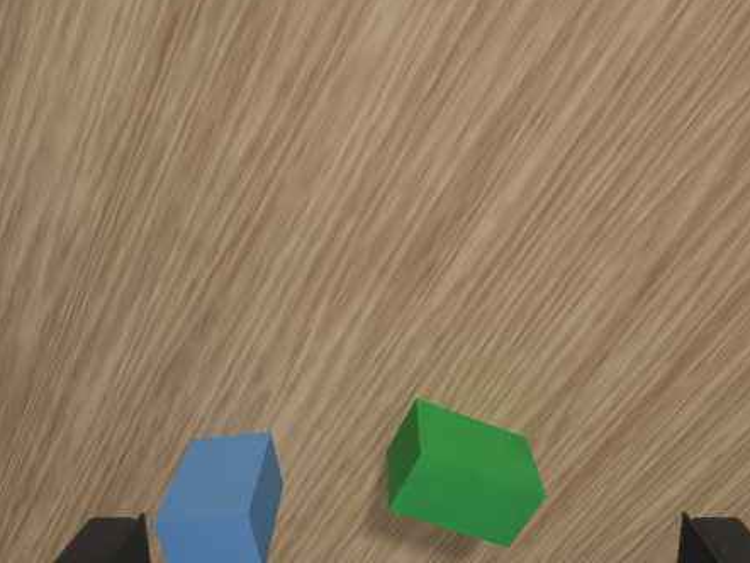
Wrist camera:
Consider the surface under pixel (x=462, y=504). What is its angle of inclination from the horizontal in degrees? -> 0°
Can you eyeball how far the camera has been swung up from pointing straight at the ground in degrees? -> 25°
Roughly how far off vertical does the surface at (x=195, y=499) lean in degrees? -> 0°
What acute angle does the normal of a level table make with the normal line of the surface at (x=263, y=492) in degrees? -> 89°
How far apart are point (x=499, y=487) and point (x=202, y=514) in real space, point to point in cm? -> 12 cm
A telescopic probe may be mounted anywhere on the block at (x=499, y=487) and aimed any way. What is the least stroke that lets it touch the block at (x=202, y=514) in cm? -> 5 cm
